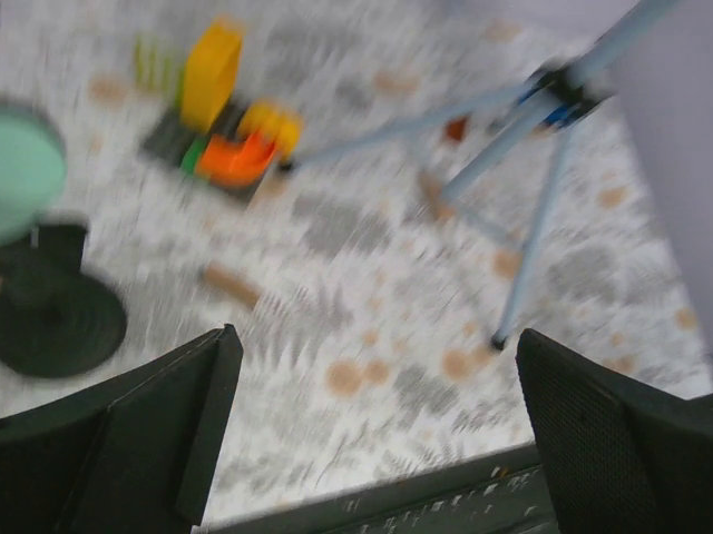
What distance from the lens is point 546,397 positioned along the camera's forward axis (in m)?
0.118

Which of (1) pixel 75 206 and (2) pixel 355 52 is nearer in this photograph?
(1) pixel 75 206

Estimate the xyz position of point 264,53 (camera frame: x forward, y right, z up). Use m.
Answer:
(0.635, -0.120, 0.280)

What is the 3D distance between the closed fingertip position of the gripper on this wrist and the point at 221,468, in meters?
0.376

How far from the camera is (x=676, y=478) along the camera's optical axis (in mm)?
64

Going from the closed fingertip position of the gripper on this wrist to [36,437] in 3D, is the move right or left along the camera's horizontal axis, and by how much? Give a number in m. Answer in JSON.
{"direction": "left", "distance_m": 0.049}

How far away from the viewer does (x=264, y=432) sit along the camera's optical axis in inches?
18.90

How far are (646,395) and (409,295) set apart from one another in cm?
50.6

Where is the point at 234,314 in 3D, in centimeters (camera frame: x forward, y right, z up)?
(50.9, -12.7, -5.0)

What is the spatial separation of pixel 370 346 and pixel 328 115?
12.24 inches

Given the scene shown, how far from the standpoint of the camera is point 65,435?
2.78 inches

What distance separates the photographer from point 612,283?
0.732m

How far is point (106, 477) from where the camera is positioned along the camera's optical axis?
80mm

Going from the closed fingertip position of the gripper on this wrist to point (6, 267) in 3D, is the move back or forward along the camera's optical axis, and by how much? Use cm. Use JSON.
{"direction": "forward", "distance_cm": 12.0}

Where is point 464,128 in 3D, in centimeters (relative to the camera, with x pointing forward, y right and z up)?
(70.6, 16.1, 20.6)

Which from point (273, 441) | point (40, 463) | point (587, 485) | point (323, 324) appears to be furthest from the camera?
point (323, 324)

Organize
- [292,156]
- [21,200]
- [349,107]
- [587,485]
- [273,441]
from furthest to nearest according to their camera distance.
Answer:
1. [349,107]
2. [292,156]
3. [273,441]
4. [21,200]
5. [587,485]

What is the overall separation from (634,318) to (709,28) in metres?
0.531

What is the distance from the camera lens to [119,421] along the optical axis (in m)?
0.084

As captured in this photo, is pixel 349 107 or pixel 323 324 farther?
pixel 349 107

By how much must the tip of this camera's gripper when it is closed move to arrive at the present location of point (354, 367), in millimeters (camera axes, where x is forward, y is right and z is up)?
(387, -7, -92)

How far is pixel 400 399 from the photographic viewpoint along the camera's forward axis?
1.780ft

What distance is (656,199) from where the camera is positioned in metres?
0.849

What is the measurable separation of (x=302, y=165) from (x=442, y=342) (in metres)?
0.279

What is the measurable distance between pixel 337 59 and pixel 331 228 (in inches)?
10.36

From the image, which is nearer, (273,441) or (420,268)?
(273,441)

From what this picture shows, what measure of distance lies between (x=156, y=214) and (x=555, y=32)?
813 millimetres
